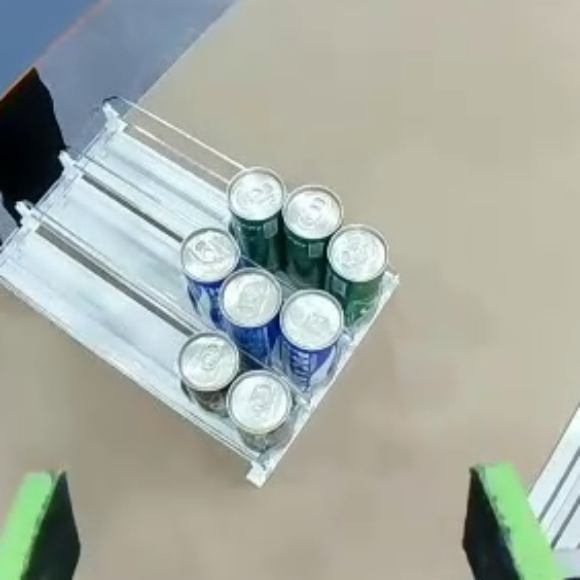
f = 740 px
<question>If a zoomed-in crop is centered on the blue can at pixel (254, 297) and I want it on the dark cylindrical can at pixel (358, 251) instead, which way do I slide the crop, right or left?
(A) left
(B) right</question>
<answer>(B)</answer>
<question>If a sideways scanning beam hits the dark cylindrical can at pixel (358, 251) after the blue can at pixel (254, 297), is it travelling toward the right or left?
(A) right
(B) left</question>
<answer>(A)</answer>
